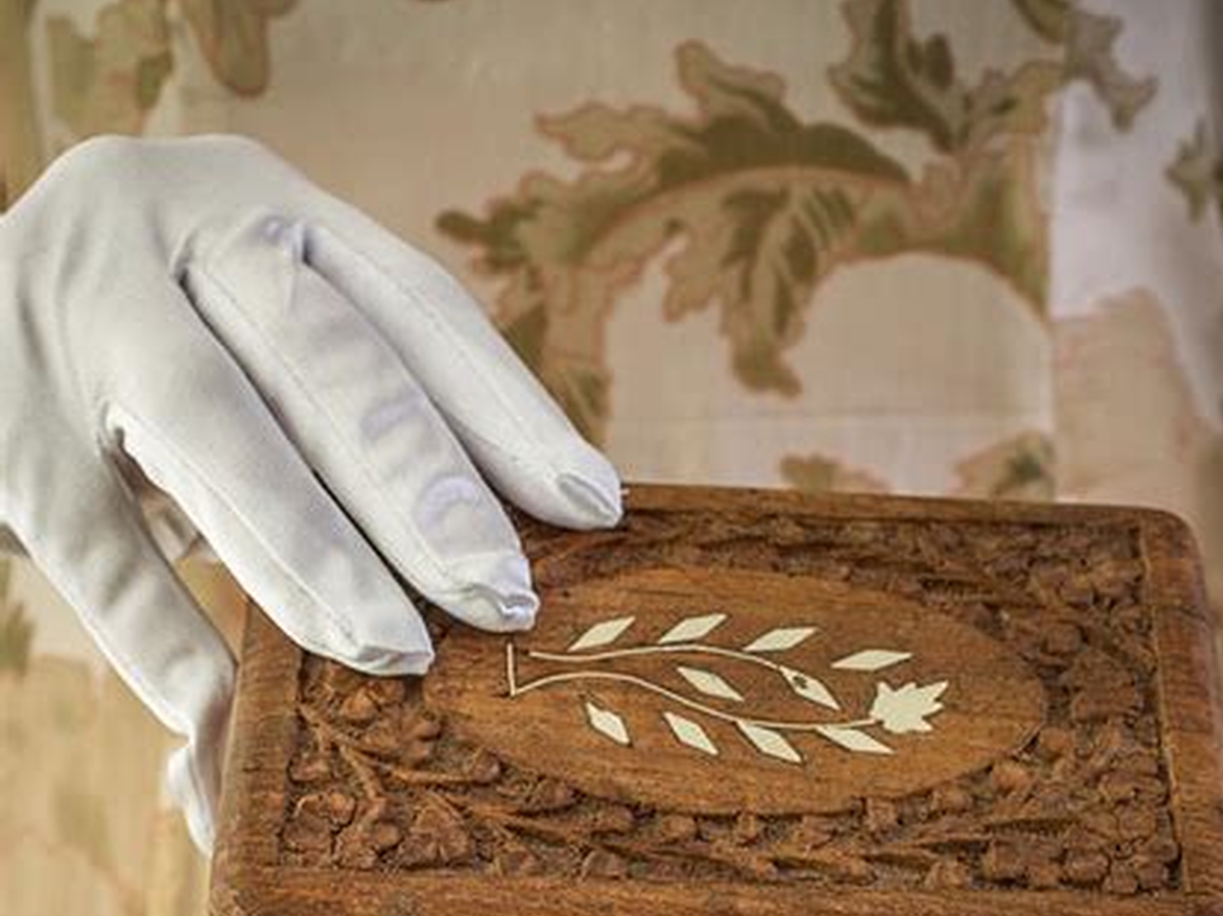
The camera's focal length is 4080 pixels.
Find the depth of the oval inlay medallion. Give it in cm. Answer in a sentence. Its depth is about 73.5 cm.
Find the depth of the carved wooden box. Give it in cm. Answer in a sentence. Its depth is about 68.6 cm.
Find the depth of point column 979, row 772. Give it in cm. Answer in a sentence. Its depth is about 71.9 cm.
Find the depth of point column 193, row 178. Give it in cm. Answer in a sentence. Its depth is about 79.8 cm.
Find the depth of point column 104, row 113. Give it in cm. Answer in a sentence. Its depth is about 86.6 cm.
